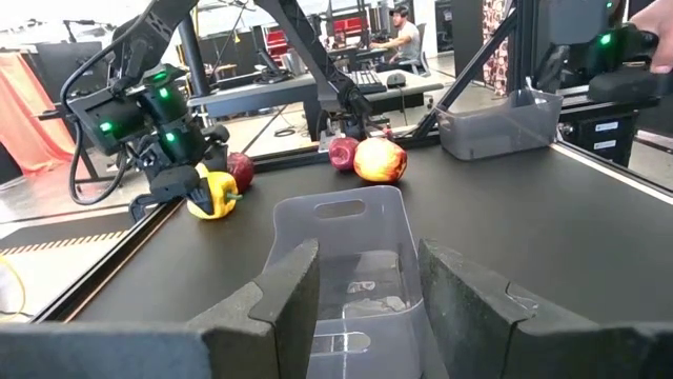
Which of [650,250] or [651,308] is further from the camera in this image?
[650,250]

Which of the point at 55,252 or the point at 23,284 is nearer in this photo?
the point at 23,284

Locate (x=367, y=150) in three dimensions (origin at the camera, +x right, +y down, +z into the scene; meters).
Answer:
(0.049, -0.075, 0.598)

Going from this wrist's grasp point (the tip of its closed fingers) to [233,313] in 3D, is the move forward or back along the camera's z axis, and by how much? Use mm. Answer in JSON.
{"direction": "back", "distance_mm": 48}

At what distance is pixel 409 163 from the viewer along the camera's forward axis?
2.162 ft

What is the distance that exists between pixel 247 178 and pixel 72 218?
323.2 cm

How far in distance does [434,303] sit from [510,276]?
297 millimetres

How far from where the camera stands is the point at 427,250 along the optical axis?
9.7cm

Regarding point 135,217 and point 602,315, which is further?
point 135,217

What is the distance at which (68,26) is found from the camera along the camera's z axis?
10.655 feet

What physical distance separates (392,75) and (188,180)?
95.7cm

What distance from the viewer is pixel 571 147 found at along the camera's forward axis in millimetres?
602

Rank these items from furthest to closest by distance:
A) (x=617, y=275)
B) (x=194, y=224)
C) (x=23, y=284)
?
(x=23, y=284) → (x=194, y=224) → (x=617, y=275)

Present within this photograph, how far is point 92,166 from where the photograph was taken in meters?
3.498

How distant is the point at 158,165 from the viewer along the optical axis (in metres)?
0.510

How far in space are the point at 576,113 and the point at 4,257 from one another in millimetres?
3579

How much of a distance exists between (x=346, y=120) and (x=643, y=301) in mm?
565

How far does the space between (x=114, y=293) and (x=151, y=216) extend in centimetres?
20.1

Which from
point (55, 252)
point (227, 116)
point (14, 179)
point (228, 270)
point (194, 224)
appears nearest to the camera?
point (228, 270)

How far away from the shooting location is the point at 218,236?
517 millimetres

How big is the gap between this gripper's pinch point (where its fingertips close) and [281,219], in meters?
0.288

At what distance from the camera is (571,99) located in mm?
817

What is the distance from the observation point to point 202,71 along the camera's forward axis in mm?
1076

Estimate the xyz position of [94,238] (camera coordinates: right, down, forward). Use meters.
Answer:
(-1.880, 0.349, 2.582)

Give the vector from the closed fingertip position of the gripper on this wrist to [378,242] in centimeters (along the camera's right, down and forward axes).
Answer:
(3.7, 4.2, 30.6)

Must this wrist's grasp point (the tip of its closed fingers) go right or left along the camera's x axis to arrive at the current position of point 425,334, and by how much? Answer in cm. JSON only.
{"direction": "right", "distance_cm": 6.3}

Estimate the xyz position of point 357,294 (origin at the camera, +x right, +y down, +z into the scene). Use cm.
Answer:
(1.8, 10.6, 35.7)
